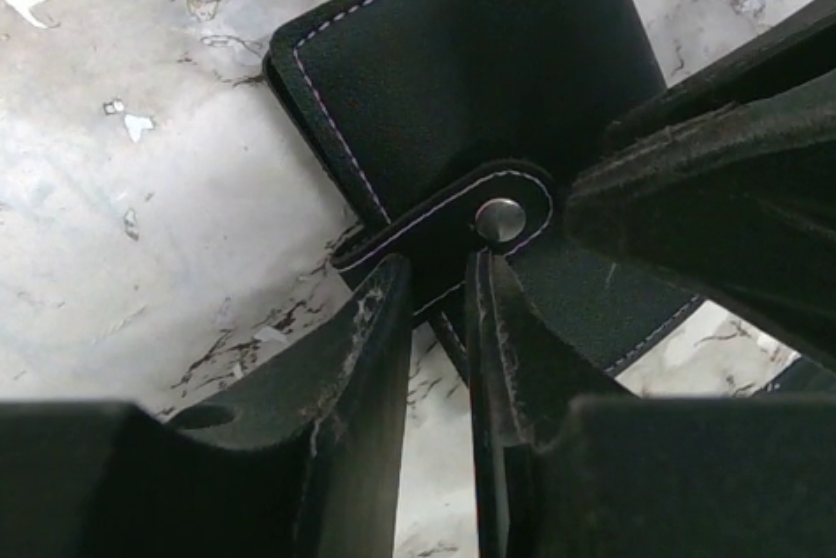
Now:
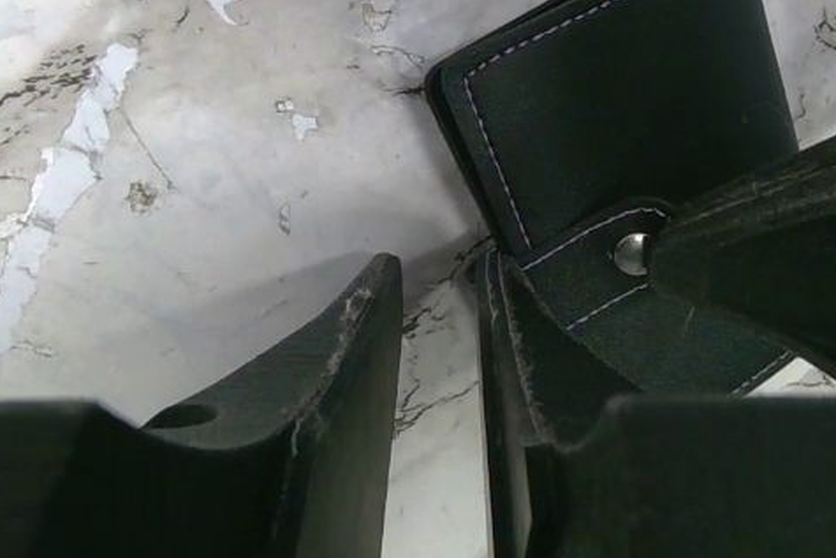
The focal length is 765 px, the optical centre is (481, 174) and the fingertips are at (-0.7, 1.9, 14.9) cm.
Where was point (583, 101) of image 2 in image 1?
[429, 72]
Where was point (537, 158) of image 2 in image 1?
[384, 128]
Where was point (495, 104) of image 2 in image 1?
[330, 75]
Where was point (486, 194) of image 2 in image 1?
[335, 169]
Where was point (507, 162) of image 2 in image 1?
[352, 134]
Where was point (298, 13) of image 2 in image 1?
[114, 9]
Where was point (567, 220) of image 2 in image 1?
[426, 189]
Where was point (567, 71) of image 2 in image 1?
[406, 35]
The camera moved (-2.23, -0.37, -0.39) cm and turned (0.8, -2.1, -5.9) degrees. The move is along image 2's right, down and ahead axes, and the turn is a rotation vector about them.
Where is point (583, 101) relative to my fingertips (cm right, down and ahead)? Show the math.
In image 1: (429, 72)
Lens distortion: small
Without the rotation = (429, 72) rotated by (-0.8, 2.1, 5.9) degrees = (467, 80)
Shift in x = 467 - 583 = -116 px
Pixels from centre = 467 - 481 = -14 px
Depth = (focal length * move right - pixels from centre * move ahead) / shift = (765 * (-2.23) - (-14) * (-0.39)) / (-116) = (-1705.95 - 5.46) / (-116) = -1711.41 / (-116) = 14.8 cm
Right of the camera = (x - centre x) * depth / focal length = (583 - 481) * 14.8 / 765 = 2.0 cm
Down from the camera = (y - centre y) * depth / focal length = (101 - 174) * 14.8 / 765 = -1.4 cm
Offset = (right, down, depth) - fingertips = (2.0, -1.4, 14.8) - (-0.7, 1.9, 14.9) = (2.7, -3.3, -0.1) cm
Would the fingertips close on that exact spot? no
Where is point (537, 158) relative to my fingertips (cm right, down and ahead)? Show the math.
In image 1: (384, 128)
Lens distortion: small
Without the rotation = (384, 128) rotated by (-0.8, 2.1, 5.9) degrees = (417, 131)
Shift in x = 417 - 537 = -120 px
Pixels from centre = 417 - 481 = -64 px
Depth = (focal length * move right - pixels from centre * move ahead) / shift = (765 * (-2.23) - (-64) * (-0.39)) / (-120) = (-1705.95 - 24.96) / (-120) = -1730.91 / (-120) = 14.4 cm
Right of the camera = (x - centre x) * depth / focal length = (537 - 481) * 14.4 / 765 = 1.1 cm
Down from the camera = (y - centre y) * depth / focal length = (158 - 174) * 14.4 / 765 = -0.3 cm
Offset = (right, down, depth) - fingertips = (1.1, -0.3, 14.4) - (-0.7, 1.9, 14.9) = (1.8, -2.2, -0.5) cm
Would the fingertips close on that exact spot? maybe
